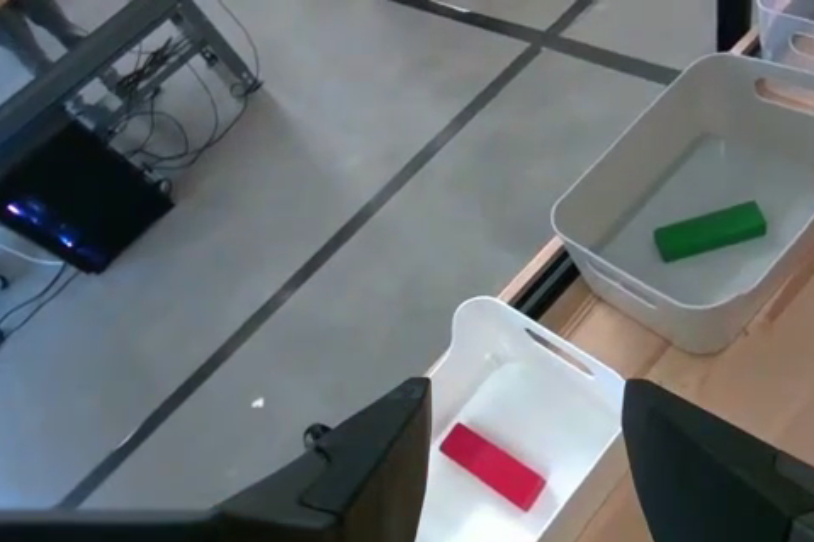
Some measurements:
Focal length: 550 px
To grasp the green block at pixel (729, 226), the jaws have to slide right.
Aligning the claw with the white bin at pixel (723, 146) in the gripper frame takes 184mm right and 28mm up.
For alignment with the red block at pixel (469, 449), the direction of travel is left.
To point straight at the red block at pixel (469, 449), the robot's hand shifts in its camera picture down.
